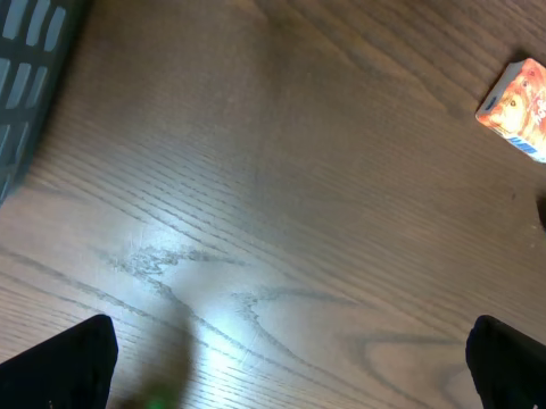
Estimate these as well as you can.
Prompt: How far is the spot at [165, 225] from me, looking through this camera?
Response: 0.299 m

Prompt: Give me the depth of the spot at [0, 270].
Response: 0.298 m

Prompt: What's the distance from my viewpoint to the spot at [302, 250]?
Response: 0.313 m

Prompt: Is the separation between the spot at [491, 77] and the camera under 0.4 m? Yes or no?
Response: yes

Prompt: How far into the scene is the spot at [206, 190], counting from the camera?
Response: 0.296 m

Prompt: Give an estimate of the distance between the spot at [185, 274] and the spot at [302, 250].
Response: 0.099 m

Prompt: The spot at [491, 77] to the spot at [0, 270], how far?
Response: 0.423 m

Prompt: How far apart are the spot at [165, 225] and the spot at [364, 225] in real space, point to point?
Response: 0.164 m

